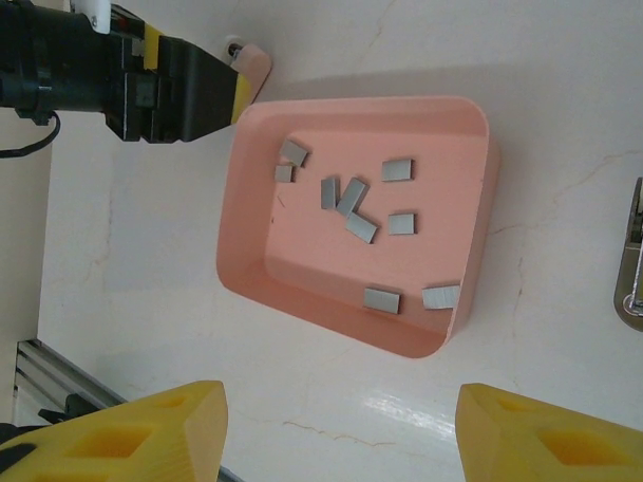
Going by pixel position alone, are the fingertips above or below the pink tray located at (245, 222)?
The fingertips appear below the pink tray located at (245, 222) in the camera image.
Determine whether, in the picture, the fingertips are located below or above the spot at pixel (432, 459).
In the picture, the fingertips are above the spot at pixel (432, 459).
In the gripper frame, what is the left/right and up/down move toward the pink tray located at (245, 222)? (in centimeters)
It's 7.1 centimeters to the left and 4.6 centimeters down in the gripper's frame.
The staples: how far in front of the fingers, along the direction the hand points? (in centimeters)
Approx. 19.0 centimeters.
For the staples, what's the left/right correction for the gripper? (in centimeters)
My estimate is 0.9 centimeters to the right.
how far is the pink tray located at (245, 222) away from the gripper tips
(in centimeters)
Around 23.2 centimeters, I'd say.
